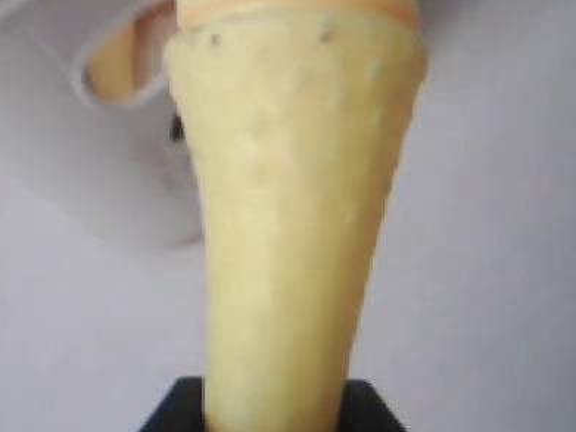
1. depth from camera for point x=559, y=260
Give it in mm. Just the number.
264
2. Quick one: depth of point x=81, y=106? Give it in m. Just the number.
0.205
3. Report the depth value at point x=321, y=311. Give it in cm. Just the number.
9.3
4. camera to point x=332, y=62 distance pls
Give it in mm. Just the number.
87
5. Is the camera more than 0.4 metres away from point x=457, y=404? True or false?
False.
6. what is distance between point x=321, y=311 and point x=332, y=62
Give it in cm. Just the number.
3.1
